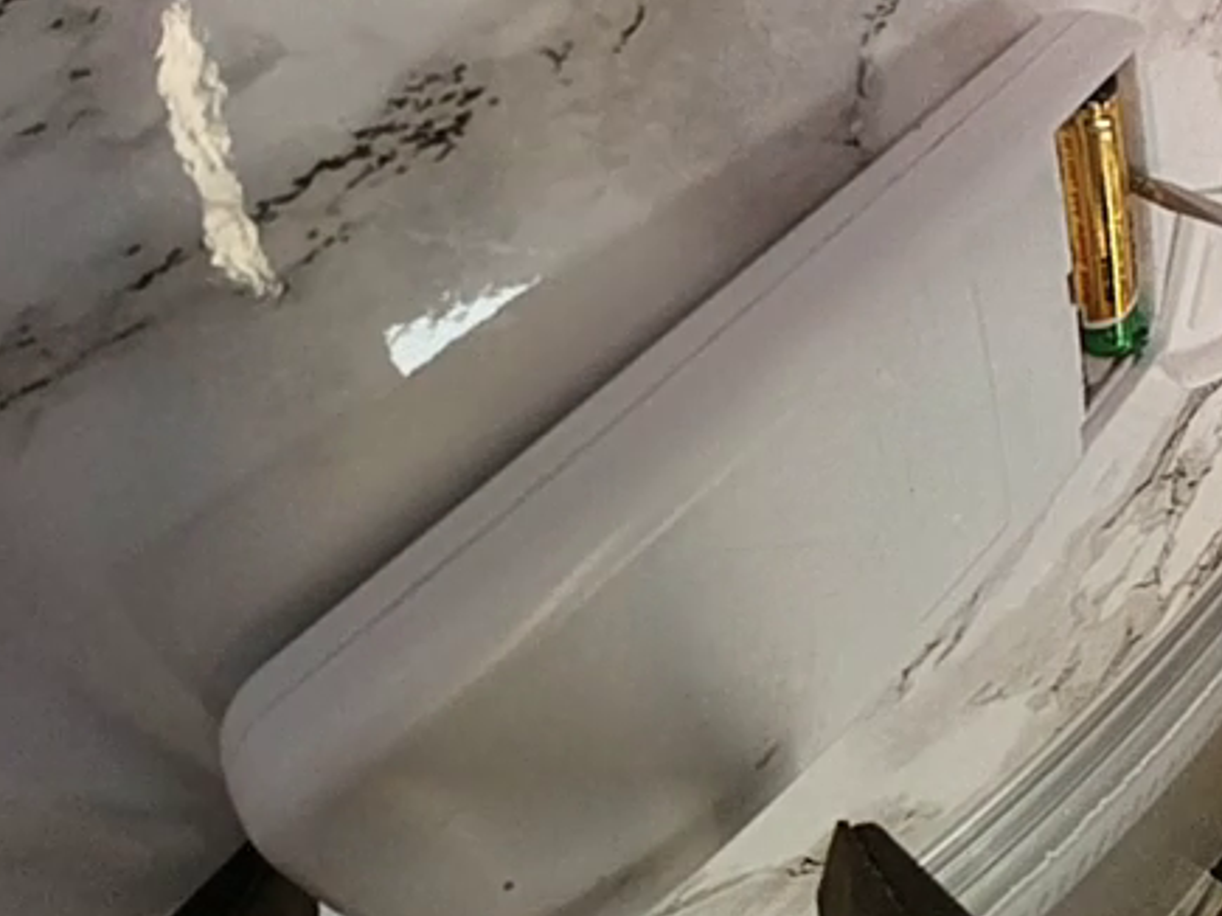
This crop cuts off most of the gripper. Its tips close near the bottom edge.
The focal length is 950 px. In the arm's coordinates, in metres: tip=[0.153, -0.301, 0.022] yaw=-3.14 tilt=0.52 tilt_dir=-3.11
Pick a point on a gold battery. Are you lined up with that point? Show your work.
Gold battery: at (1091, 141)
Going straight down, the gripper lands at: (567, 881)
Error right in the picture ≈ 0.076 m
Error up in the picture ≈ 0.072 m
Picture right, in the arm's axes = (cos(yaw), sin(yaw)) = (cos(-3.14), sin(-3.14)) = (-1.000, -0.002)
Picture up, in the arm's axes = (-sin(yaw), cos(yaw)) = (0.002, -1.000)
Move = error right × picture right + error up × picture up = 0.076 × (-1.000, -0.002) + 0.072 × (0.002, -1.000) = (-0.076, -0.072) m
New position = tip + move = (0.153, -0.301) + (-0.076, -0.072) = (0.077, -0.373) m
Distance to move = √((-0.076)² + (-0.072)²) = 0.105 m
Lined up (within 0.02 m)? 0.105 ≥ 0.02, so no
